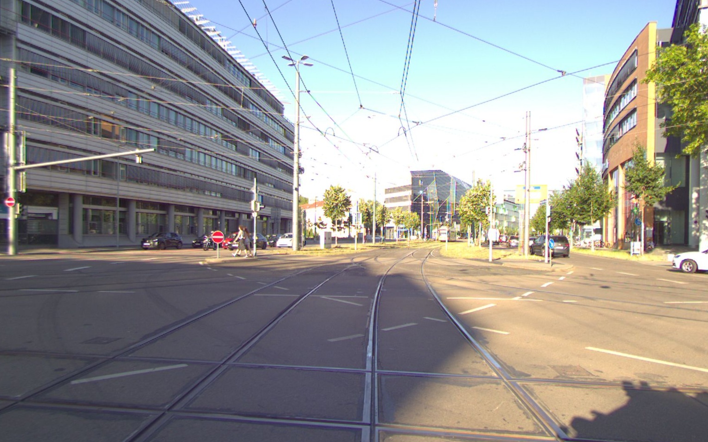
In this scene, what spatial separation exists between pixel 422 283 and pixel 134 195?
36431 mm

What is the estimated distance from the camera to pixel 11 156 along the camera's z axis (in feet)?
97.0

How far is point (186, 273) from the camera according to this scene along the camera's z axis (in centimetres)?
1591

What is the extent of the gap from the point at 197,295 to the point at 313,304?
3050mm

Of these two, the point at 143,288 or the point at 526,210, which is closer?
the point at 143,288

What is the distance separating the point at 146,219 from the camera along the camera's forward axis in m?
46.1

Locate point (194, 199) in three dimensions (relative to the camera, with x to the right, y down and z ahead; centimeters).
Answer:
(-1806, -232, 5209)

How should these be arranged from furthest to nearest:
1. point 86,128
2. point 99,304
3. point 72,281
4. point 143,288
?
point 86,128 → point 72,281 → point 143,288 → point 99,304

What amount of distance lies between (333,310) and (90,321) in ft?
13.8

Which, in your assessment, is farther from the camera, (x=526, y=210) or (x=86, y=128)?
(x=86, y=128)

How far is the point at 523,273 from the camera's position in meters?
17.8

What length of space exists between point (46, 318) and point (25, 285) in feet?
19.7

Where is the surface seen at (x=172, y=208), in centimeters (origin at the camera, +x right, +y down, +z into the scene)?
(-1926, -132, 4875)

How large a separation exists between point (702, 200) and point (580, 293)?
42761mm

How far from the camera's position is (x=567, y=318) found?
8.20 m

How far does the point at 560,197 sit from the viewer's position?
5319cm

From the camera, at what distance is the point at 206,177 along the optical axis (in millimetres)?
55517

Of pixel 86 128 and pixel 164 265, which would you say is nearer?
pixel 164 265

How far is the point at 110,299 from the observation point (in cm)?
997

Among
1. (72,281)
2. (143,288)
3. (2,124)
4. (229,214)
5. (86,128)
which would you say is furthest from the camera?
(229,214)

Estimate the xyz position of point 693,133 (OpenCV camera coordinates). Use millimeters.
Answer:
(20436, -5031, 28053)

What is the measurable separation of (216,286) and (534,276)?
35.9 feet

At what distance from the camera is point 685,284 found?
47.2 feet
